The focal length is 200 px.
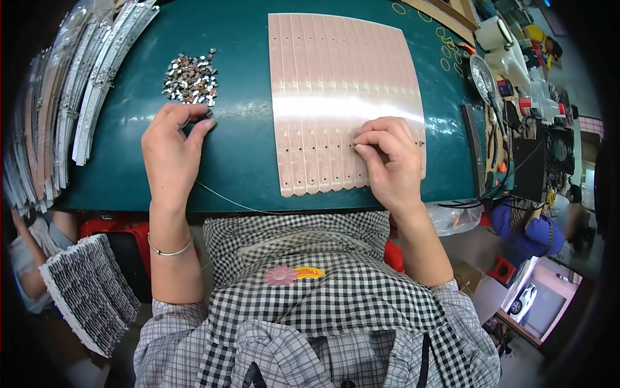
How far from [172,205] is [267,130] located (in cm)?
14.8

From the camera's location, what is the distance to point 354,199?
0.938 ft

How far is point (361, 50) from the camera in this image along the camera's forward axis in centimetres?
24.1

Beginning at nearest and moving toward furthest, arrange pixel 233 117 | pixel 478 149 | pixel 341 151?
pixel 233 117 < pixel 341 151 < pixel 478 149

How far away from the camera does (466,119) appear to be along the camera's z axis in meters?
0.29

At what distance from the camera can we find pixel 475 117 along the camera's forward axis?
0.31 m

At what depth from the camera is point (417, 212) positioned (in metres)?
0.23

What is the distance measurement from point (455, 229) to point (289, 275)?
610 mm

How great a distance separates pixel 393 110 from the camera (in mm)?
264

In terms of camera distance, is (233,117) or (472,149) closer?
(233,117)

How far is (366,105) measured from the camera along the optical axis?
0.26 meters

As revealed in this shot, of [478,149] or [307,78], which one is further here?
[478,149]

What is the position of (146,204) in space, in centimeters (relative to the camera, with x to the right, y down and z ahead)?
(-19.4, 1.8, 18.2)

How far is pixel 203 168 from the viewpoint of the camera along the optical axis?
0.24 m

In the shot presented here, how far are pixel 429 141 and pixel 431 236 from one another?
0.16m

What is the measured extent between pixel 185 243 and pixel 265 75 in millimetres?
243

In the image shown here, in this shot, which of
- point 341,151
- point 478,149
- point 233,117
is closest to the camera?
point 233,117

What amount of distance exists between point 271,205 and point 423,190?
25.4cm

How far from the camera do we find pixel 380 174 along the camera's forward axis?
22.3cm

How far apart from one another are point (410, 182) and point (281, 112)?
17.7 centimetres

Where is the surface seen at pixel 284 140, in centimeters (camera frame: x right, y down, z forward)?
(-2.8, -6.2, 24.6)

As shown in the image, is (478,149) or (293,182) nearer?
(293,182)

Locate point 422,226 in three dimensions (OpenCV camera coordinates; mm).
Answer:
(155, 48, 233)
